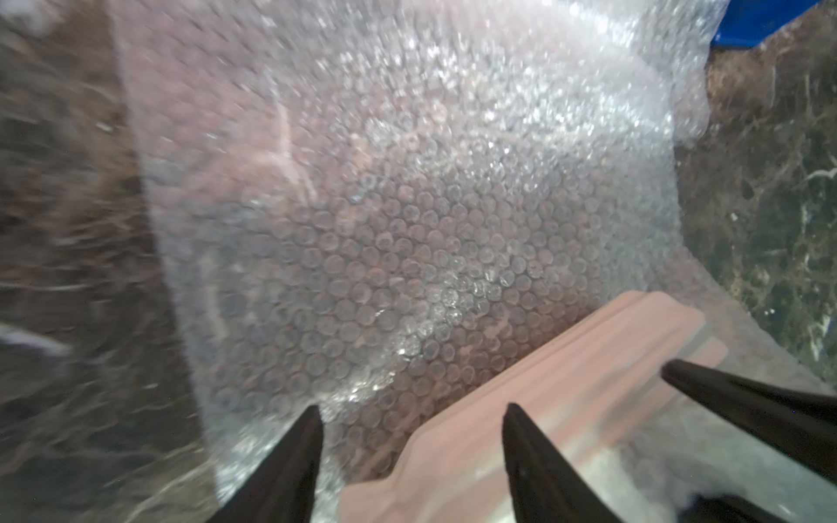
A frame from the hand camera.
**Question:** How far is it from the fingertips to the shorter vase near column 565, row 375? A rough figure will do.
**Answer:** around 7cm

